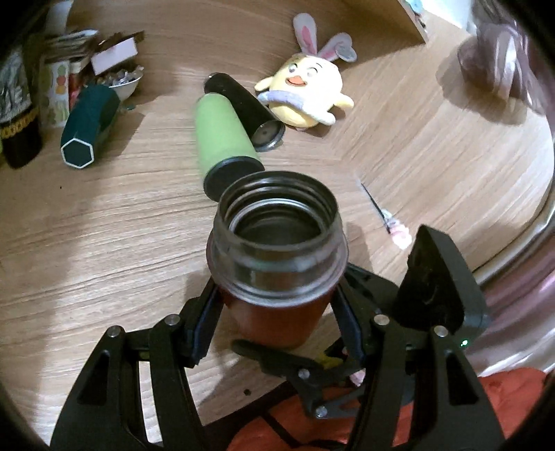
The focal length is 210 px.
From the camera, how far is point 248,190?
0.298 feet

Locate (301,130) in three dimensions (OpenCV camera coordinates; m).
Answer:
(0.058, -0.220, 0.468)

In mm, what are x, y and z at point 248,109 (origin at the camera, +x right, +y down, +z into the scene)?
(-45, -178, 294)

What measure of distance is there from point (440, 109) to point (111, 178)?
0.528 meters

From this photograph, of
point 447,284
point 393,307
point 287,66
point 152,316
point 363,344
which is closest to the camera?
point 363,344

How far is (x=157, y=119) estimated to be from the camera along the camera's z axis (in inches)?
10.64

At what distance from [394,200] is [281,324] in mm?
403

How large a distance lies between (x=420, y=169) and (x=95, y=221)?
50.1 cm

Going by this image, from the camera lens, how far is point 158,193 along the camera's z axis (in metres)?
0.202

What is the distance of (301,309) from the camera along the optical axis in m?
0.077

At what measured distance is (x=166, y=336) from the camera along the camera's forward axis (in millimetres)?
62

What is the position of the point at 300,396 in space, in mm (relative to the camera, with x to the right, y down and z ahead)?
(15, 107, 100)

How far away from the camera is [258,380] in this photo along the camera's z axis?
0.456 ft

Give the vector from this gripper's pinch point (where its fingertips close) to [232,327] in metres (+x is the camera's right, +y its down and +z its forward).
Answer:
(-0.037, 0.051, 0.029)

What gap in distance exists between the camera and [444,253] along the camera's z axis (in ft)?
0.327

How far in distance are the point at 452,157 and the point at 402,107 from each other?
14.2cm

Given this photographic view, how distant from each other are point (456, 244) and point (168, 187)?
482 millimetres

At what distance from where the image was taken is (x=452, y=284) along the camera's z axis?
0.082 meters

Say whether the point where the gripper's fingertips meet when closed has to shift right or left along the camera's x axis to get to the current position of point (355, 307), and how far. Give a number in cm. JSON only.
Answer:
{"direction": "right", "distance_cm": 3.4}

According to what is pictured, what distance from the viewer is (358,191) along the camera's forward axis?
1.356ft

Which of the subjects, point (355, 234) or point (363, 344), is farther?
point (355, 234)

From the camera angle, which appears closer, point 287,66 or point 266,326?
point 266,326

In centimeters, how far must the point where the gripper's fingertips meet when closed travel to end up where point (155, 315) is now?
10.1

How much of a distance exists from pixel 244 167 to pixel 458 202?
38.1 centimetres

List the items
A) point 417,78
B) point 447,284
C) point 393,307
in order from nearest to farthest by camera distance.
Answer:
point 447,284 < point 393,307 < point 417,78

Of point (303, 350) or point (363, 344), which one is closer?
point (363, 344)

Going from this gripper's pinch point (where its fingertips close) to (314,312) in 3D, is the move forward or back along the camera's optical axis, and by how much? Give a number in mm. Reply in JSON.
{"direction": "back", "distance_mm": 43}
